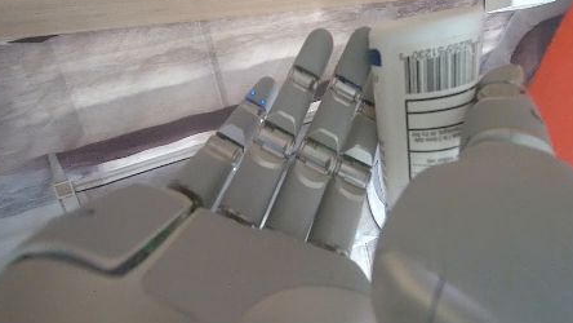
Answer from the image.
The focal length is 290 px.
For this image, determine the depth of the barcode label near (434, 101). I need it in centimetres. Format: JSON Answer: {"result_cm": 9.5}
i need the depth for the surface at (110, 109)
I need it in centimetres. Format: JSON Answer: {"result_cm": 50.8}
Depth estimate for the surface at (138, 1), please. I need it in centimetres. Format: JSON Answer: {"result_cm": 37.9}
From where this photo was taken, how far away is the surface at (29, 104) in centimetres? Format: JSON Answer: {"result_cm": 48.4}
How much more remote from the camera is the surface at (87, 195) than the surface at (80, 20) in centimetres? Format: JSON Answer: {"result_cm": 10.7}
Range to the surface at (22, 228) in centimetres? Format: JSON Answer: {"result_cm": 51.8}
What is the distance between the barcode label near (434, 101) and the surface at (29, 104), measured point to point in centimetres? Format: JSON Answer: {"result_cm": 61.2}
